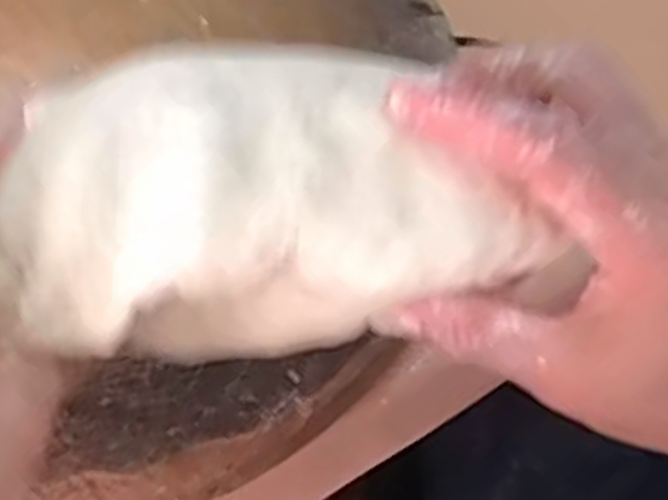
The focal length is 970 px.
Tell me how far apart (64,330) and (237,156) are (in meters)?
0.060

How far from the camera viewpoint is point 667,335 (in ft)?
0.824

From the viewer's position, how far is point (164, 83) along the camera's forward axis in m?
0.245

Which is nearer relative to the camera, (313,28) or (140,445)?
(140,445)

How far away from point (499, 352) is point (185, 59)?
115 millimetres

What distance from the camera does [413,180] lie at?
247 mm

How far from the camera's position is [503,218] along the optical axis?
25.1cm

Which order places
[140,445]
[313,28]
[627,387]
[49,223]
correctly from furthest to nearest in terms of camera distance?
[313,28]
[140,445]
[627,387]
[49,223]

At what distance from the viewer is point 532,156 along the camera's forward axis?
0.784 feet

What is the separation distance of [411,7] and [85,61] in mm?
148

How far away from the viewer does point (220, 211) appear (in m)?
0.235

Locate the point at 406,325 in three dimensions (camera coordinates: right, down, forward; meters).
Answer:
(0.020, 0.021, 0.275)

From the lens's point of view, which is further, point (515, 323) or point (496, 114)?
point (515, 323)

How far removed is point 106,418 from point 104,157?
0.121m

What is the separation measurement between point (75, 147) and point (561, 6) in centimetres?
44.9

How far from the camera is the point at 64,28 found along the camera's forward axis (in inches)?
16.29

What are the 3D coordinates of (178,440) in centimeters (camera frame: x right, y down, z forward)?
(-5.2, 6.4, 32.5)

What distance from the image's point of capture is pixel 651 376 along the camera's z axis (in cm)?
25.7

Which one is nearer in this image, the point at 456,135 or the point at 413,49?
the point at 456,135

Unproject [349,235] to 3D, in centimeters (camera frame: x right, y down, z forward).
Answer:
(0.4, -0.4, 24.0)

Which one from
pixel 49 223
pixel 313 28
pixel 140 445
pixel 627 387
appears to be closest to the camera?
pixel 49 223

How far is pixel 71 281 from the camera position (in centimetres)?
23.4

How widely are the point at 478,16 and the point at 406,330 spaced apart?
1.365 feet
